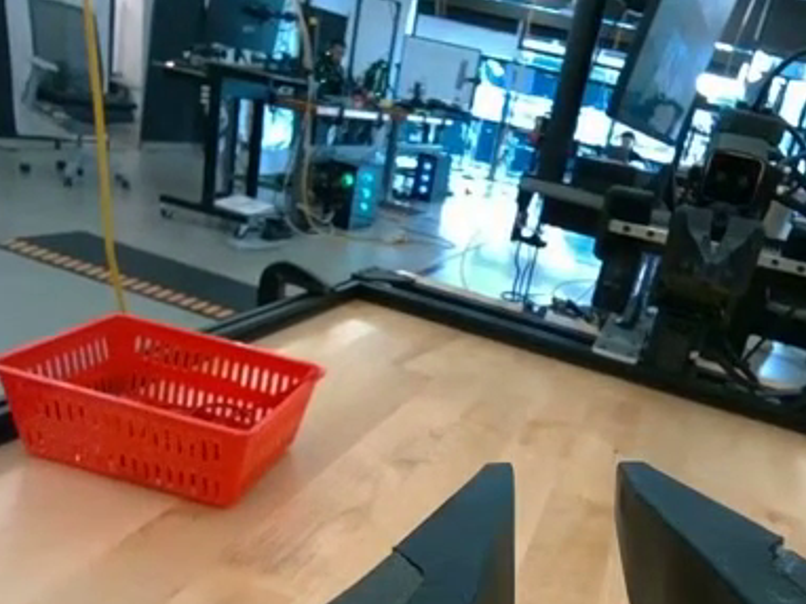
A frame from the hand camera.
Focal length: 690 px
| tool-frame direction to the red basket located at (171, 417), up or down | down |
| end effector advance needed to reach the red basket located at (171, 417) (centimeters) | 22.7 |
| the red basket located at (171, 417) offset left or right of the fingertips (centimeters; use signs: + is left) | +18.0 |
